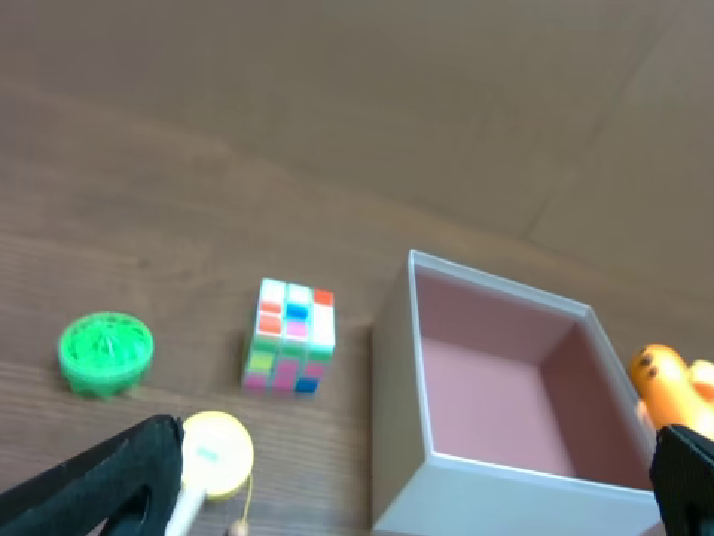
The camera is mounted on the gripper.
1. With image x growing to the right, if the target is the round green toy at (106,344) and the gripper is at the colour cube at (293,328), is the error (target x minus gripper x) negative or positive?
negative
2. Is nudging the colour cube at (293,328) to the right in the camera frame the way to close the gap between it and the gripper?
yes
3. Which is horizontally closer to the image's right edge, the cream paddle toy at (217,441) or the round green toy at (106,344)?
the cream paddle toy
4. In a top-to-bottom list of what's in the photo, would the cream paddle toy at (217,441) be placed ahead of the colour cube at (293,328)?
no
